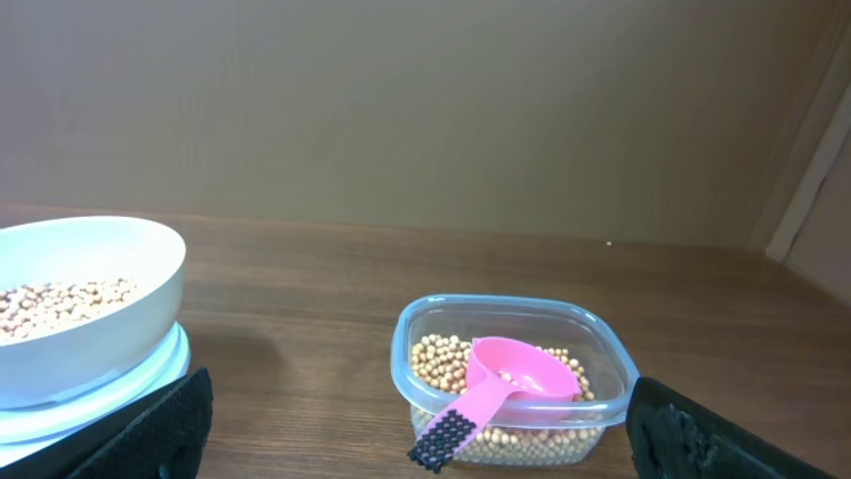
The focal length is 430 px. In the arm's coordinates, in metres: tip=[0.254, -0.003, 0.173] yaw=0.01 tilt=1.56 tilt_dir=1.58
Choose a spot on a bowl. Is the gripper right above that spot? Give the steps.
Bowl: pixel (93, 325)
Going straight down, the gripper lands: below the picture
Gap right in the picture ≈ -0.179 m
Gap up in the picture ≈ 0.126 m
Picture right, in the arm's axes = (cos(yaw), sin(yaw)) = (cos(0.01), sin(0.01)) = (1.000, 0.010)
Picture up, in the arm's axes = (-sin(yaw), cos(yaw)) = (-0.010, 1.000)
Move = gap right * picture right + gap up * picture up = -0.179 * (1.000, 0.010) + 0.126 * (-0.010, 1.000) = (-0.180, 0.124) m
Goal = tip + move = (0.254, -0.003) + (-0.180, 0.124) = (0.074, 0.121) m
Length of the move = sqrt((-0.180)^2 + 0.124^2) = 0.219 m
Lined up (within 0.02 m)? 0.219 >= 0.02, so no
